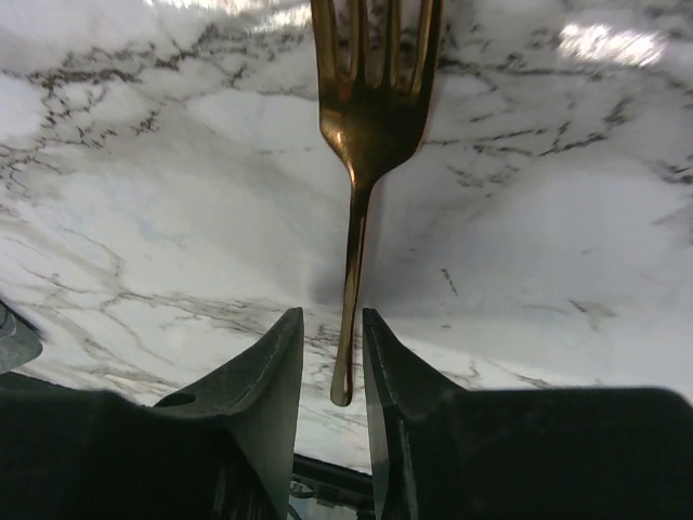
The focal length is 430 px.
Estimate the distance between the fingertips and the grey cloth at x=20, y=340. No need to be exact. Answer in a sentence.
I estimate 22 centimeters.
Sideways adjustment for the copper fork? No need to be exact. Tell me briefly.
1 centimeter right, roughly.
